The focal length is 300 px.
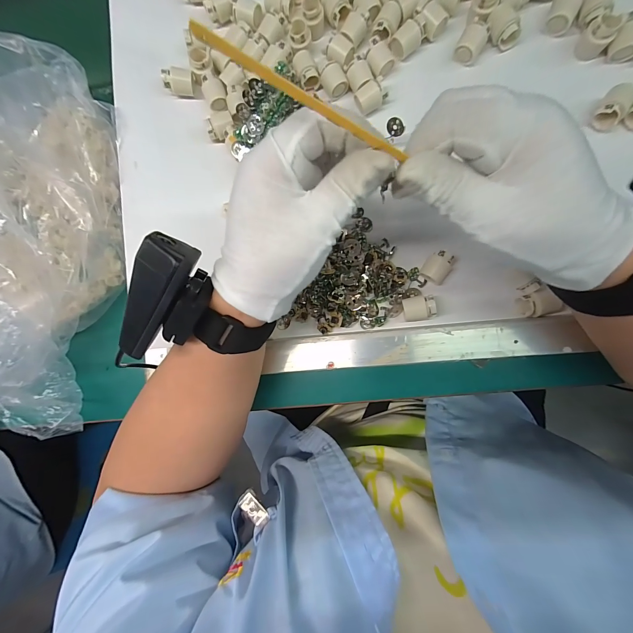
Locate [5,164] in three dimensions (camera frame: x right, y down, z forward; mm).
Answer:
(-257, -125, 245)

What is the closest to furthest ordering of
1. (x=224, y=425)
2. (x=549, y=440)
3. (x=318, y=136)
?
(x=318, y=136) < (x=224, y=425) < (x=549, y=440)

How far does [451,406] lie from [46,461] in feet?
2.203

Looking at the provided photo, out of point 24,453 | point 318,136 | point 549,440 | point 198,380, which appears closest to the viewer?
point 318,136

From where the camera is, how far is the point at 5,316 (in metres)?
0.232

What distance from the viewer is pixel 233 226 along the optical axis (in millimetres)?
159

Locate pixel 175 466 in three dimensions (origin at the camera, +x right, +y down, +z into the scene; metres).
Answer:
(-0.105, 0.112, 0.223)

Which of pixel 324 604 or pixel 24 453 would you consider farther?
pixel 24 453

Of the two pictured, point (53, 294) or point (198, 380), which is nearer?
point (198, 380)

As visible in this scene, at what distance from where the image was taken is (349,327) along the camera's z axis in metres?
0.275

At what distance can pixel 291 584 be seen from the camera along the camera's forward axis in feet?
0.560

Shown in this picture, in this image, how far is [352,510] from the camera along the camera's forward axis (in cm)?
19.6

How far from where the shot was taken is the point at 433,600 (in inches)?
6.32

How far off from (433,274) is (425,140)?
12.6cm

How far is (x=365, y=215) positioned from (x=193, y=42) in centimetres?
23.4

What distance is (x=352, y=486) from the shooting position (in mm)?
210

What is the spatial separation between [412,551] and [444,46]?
399 mm

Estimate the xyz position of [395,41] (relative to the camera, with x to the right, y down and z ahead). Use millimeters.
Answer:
(70, -247, 267)

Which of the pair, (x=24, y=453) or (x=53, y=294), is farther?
(x=24, y=453)

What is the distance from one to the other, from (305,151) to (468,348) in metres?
0.195

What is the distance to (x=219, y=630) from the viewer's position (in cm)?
15.8

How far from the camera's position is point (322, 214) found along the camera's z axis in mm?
150

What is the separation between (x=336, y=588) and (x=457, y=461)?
4.58 inches
